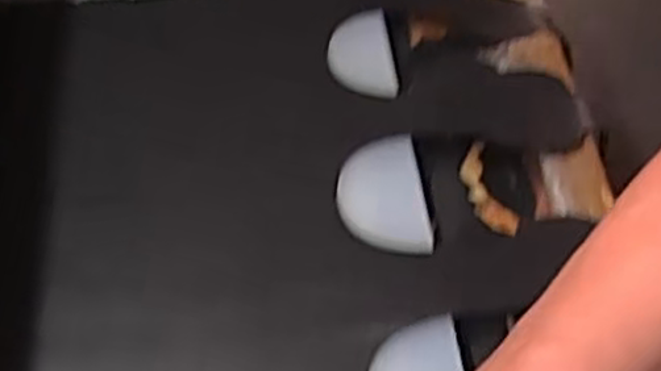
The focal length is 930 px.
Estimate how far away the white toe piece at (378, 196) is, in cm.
50.5
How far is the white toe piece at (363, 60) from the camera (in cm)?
57.3
